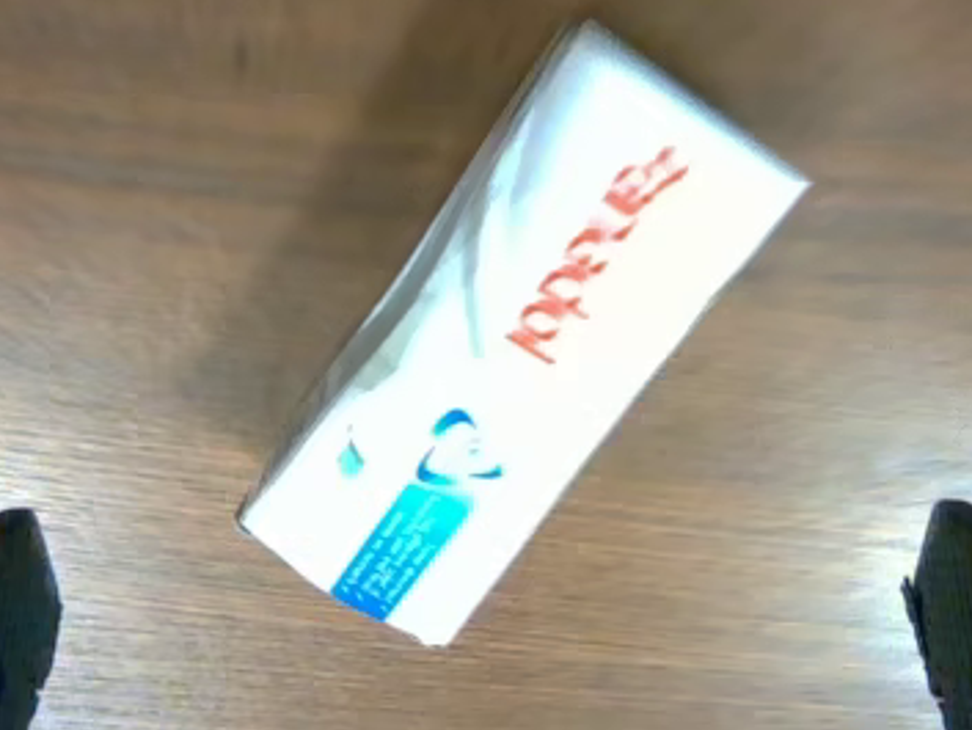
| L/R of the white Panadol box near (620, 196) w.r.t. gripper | right |
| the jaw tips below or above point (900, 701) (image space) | above |
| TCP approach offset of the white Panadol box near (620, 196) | 3 in |
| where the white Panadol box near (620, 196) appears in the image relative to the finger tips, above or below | above |
